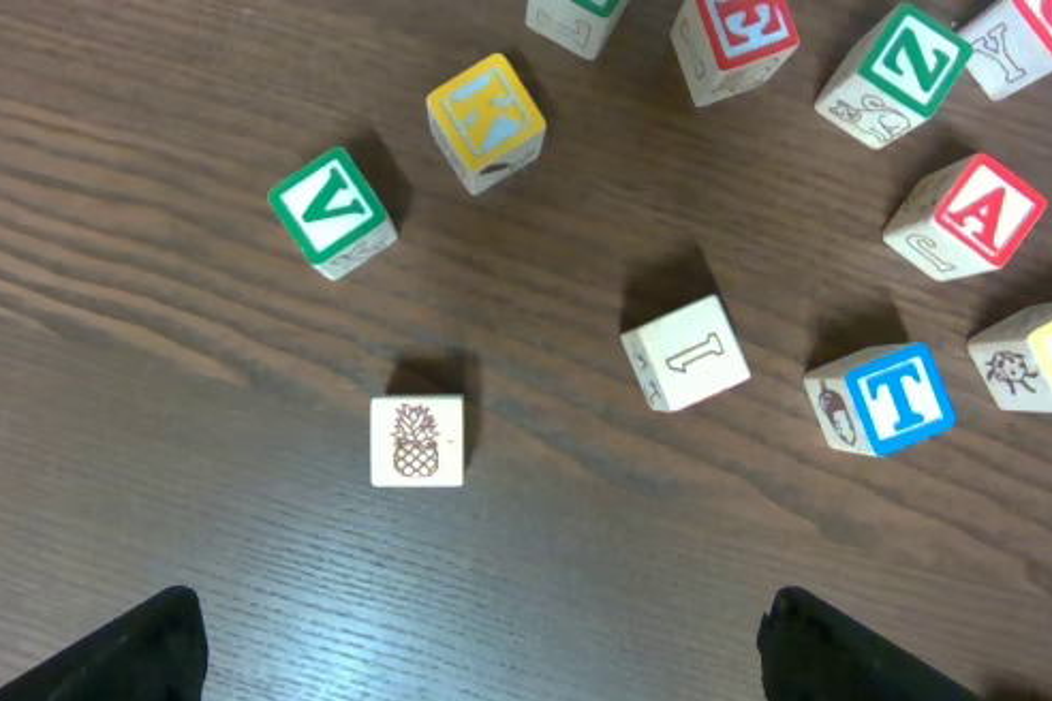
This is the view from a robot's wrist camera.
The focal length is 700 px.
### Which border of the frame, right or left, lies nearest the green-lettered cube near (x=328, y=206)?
Left

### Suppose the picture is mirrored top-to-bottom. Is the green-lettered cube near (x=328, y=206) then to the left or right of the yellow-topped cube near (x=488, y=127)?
Left

